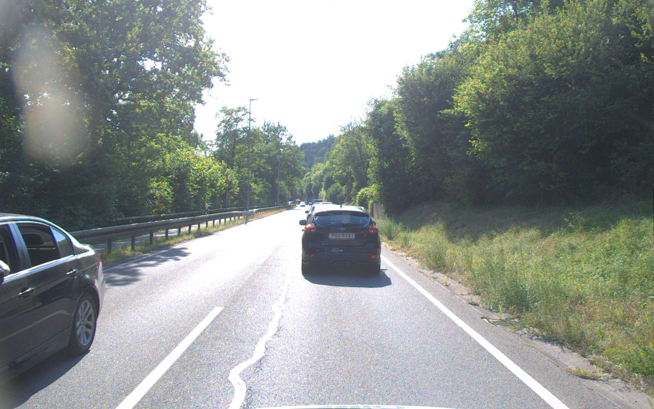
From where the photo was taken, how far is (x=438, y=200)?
31883 millimetres

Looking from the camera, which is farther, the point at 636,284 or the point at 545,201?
the point at 545,201

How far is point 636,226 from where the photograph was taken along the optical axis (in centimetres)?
1014

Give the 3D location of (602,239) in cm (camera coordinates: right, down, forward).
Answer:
(527, 70, 1073)

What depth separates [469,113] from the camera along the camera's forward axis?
18.7 m

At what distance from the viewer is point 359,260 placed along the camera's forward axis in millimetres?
11494

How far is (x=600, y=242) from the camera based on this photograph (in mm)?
10318

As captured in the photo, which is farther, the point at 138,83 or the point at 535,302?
the point at 138,83

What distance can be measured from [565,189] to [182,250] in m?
12.1

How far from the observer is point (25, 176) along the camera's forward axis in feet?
56.7

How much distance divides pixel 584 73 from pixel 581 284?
7622 mm

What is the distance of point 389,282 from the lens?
11021mm

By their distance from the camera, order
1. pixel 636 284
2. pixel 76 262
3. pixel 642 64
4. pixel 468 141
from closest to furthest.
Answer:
1. pixel 76 262
2. pixel 636 284
3. pixel 642 64
4. pixel 468 141

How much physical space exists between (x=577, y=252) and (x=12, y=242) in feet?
31.2

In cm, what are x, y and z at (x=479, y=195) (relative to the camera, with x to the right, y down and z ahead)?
(608, -24, 2272)

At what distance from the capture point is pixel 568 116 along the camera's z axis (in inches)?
613

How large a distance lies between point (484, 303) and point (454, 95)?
15794 mm

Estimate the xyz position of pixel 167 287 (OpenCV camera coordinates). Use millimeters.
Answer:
(-3010, 1493, 10008)

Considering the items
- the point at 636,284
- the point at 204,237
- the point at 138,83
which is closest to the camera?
the point at 636,284

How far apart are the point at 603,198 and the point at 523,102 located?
133 inches

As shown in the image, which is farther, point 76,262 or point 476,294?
point 476,294

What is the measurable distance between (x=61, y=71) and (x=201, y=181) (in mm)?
24733

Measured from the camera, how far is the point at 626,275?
8.34m
